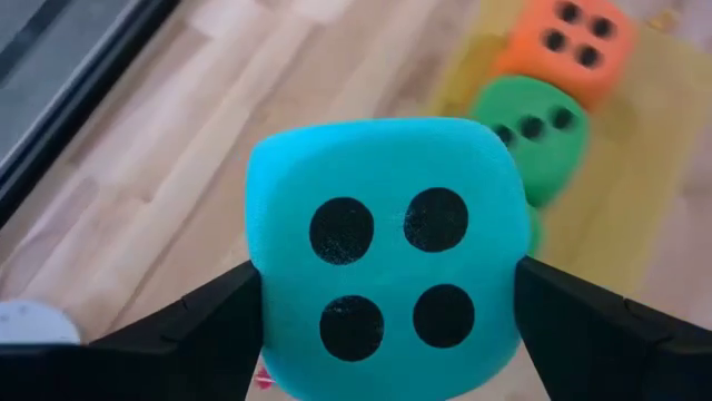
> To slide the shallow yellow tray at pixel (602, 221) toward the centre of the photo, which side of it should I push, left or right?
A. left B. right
B
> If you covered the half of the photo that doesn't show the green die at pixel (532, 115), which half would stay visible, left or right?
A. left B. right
B
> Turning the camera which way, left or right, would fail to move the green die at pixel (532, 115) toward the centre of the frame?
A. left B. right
A
